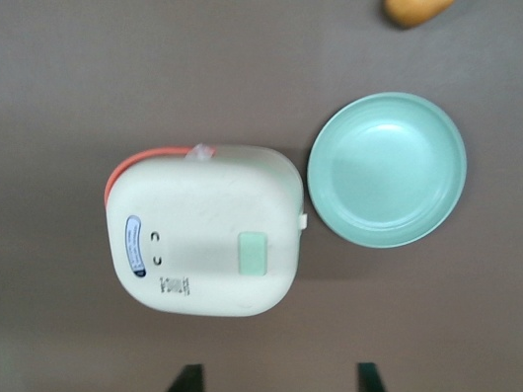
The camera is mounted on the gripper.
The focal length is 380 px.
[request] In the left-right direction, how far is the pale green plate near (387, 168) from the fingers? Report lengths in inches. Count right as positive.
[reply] 4.5
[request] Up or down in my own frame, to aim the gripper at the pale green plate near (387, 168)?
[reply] up
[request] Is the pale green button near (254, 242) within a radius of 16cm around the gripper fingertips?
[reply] no
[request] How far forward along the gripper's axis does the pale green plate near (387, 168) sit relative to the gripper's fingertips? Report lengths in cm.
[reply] 36.4
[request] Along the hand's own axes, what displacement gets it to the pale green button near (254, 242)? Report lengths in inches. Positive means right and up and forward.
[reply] (-1.6, 0.9, 8.2)
